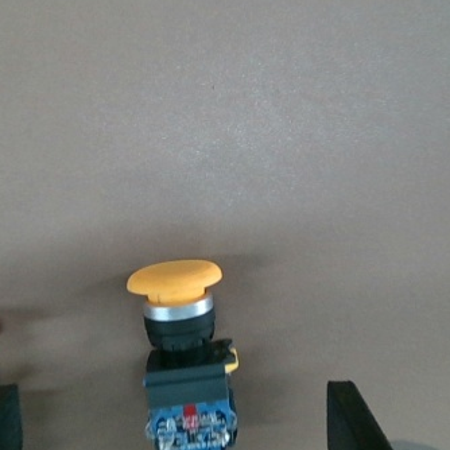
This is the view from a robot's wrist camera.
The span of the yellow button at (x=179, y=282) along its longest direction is 37 mm.
